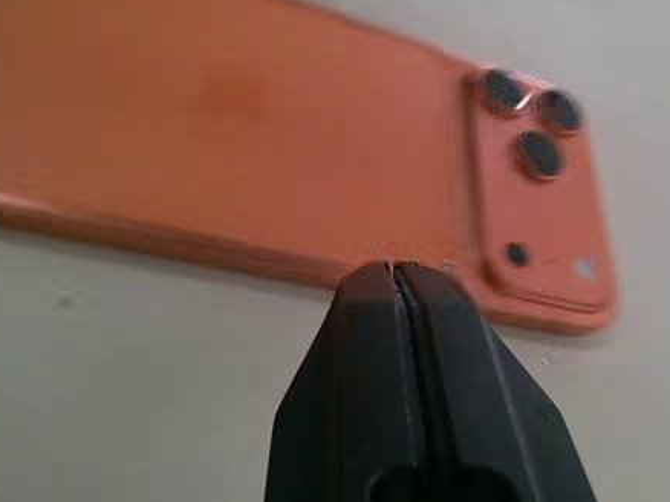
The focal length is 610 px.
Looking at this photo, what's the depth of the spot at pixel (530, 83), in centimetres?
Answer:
The spot at pixel (530, 83) sits about 18.8cm away.
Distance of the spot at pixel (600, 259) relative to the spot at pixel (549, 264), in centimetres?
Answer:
The distance is about 1.9cm.
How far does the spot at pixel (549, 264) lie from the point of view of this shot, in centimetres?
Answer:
It's about 16.3cm away.
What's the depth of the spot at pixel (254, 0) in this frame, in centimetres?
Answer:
The depth is 16.5cm.
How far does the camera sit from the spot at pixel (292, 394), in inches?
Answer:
I'd estimate 2.7in.
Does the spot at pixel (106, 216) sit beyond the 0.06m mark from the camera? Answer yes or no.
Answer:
yes
